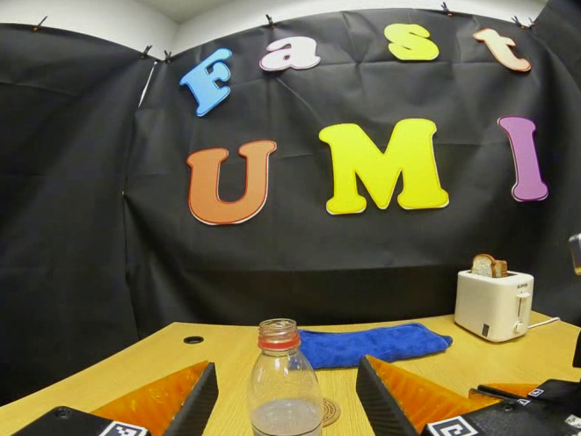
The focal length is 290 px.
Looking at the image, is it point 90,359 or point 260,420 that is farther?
point 90,359

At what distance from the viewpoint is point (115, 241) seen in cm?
74.6

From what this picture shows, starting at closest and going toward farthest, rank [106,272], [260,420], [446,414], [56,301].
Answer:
1. [446,414]
2. [260,420]
3. [56,301]
4. [106,272]

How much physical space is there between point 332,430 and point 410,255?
1.629 ft

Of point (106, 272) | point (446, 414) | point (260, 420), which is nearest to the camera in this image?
point (446, 414)

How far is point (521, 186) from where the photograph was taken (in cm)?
53.0

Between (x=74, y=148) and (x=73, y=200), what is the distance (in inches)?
7.98

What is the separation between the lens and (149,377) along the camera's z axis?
361 millimetres

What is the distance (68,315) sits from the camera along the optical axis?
0.547 meters

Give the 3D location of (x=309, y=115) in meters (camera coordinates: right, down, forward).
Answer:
(0.056, -0.342, 0.763)

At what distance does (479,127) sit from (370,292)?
60.0 centimetres

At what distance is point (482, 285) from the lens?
44.9 cm

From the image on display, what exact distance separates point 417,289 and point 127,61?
4.746 feet

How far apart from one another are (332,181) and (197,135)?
19.33 inches

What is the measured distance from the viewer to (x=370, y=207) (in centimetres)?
66.6

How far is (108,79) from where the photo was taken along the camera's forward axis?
2.579ft

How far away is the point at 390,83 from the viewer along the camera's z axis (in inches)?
28.08

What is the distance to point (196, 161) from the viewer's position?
0.824m

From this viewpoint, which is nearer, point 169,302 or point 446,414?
point 446,414

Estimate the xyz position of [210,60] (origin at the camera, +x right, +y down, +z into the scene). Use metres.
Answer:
(-0.319, -0.742, 0.931)

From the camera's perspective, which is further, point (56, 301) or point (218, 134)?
point (218, 134)

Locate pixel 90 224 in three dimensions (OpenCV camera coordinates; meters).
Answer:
(-0.601, 0.004, 0.683)

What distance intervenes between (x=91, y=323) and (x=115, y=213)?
39.7cm
